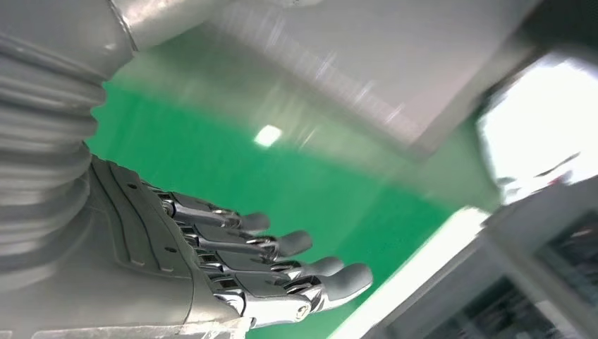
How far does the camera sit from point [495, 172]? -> 47.9 centimeters
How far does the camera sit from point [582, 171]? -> 44.6 centimeters
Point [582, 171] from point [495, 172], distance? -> 11.3 centimeters
